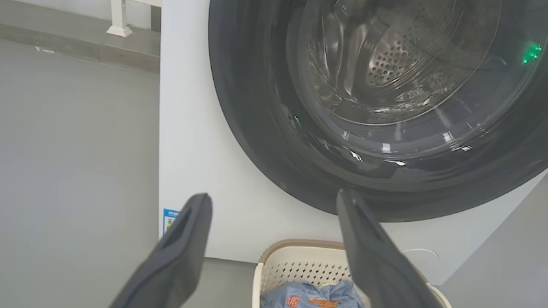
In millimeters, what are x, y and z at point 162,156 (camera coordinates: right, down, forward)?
(-158, 4, 459)

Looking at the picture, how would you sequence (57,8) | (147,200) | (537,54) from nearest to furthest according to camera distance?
1. (537,54)
2. (147,200)
3. (57,8)

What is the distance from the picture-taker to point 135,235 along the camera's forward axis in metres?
0.62

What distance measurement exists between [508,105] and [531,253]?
717 millimetres

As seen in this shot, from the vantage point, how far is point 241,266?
2.014 ft

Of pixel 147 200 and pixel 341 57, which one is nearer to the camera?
pixel 341 57

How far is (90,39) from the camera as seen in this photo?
1.14 m

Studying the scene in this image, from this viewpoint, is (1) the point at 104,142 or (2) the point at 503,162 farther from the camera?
(1) the point at 104,142

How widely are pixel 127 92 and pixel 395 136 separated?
87.3 cm

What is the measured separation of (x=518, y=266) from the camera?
79.8cm

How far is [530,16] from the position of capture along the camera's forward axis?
13.89 inches

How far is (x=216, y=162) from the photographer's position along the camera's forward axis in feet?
1.52

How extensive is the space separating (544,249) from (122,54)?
148.8 cm

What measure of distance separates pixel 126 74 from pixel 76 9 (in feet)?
1.27

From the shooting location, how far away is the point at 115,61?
115.4cm

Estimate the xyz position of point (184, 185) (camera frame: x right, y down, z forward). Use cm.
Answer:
(-13.5, 4.9, 48.9)

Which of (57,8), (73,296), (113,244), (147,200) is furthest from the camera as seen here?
(57,8)

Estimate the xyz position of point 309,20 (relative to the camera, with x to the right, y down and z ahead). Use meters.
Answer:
(0.041, -0.153, 0.370)

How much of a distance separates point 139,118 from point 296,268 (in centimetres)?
65.0

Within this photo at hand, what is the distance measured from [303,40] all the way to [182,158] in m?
0.23

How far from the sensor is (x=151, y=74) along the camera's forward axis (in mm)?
1150

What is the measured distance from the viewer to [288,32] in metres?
0.36
